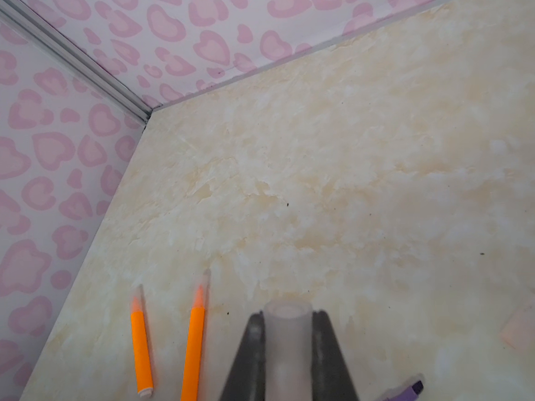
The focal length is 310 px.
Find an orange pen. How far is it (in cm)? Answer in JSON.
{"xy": [139, 327], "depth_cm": 38.7}
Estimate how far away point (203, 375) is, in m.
0.320
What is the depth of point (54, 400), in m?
0.417
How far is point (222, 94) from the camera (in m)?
0.590
